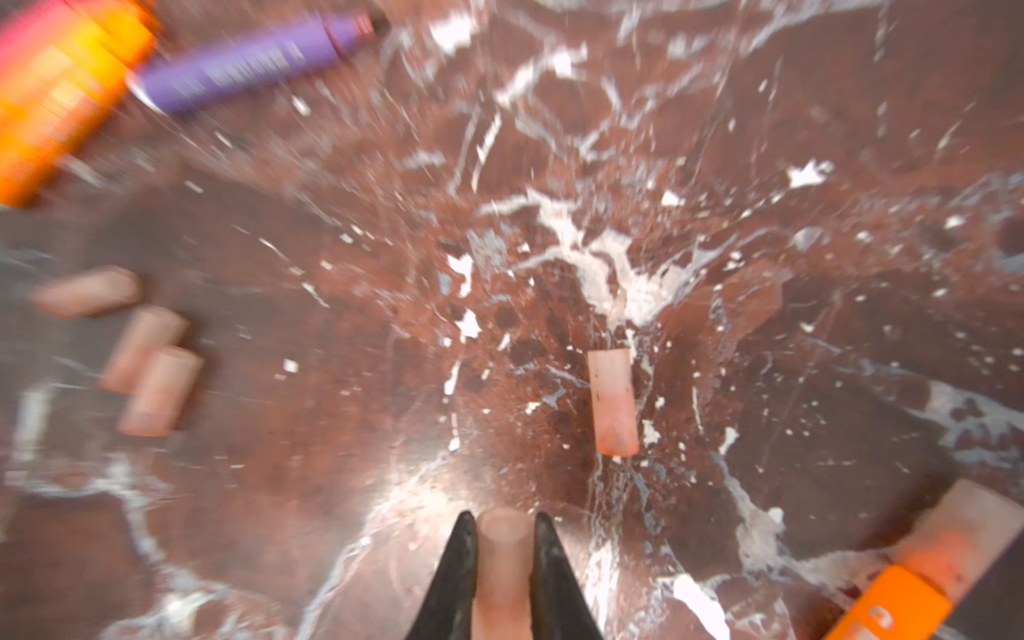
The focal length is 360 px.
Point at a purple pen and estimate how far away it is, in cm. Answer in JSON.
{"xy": [268, 56], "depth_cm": 16.2}
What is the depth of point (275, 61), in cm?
16.3
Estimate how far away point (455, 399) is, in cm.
15.2
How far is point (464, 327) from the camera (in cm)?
15.3
